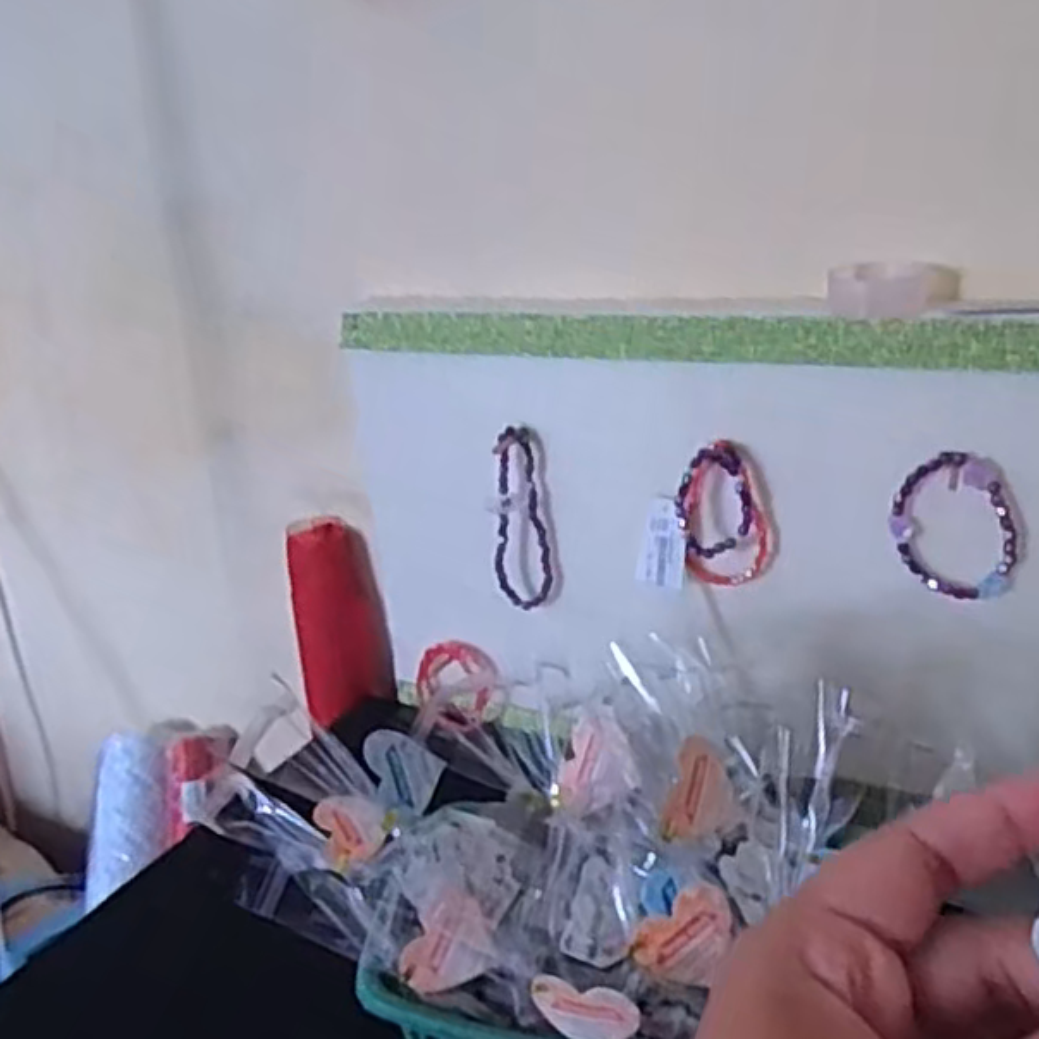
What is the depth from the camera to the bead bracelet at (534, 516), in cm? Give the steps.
Opposite edges: (505, 427), (529, 611)
Actual size parallel to the image plane: about 12.1 cm
Size in the image = sqrt((529 - 505)^2 + (611 - 427)^2) = 186 px
Focal length: about 1040 px
Depth = focal length * actual size / size in the image = 1040 * 12.1 / 186 = 67.7 cm
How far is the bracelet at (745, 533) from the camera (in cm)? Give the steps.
Opposite edges: (711, 442), (736, 587)
Actual size parallel to the image plane: about 8.6 cm
Size in the image = sqrt((736 - 711)^2 + (587 - 442)^2) = 147 px
Depth = focal length * actual size / size in the image = 1040 * 8.6 / 147 = 60.8 cm
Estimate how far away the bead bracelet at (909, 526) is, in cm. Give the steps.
Opposite edges: (957, 451), (957, 600)
Actual size parallel to the image plane: about 8.0 cm
Size in the image = 600 - 451 = 149 px
Depth = focal length * actual size / size in the image = 1040 * 8.0 / 149 = 55.8 cm
